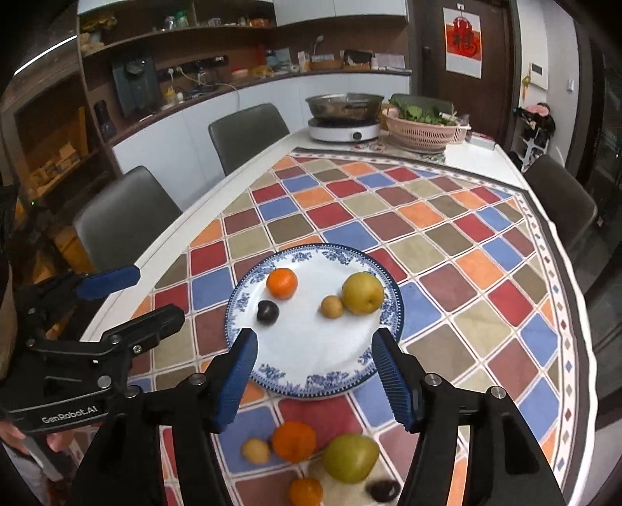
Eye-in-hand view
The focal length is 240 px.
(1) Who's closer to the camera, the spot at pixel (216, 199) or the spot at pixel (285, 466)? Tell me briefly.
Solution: The spot at pixel (285, 466), it seems.
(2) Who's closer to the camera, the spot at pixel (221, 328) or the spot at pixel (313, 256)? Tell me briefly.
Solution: The spot at pixel (221, 328), it seems.
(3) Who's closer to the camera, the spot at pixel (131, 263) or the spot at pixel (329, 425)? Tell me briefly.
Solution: The spot at pixel (329, 425), it seems.
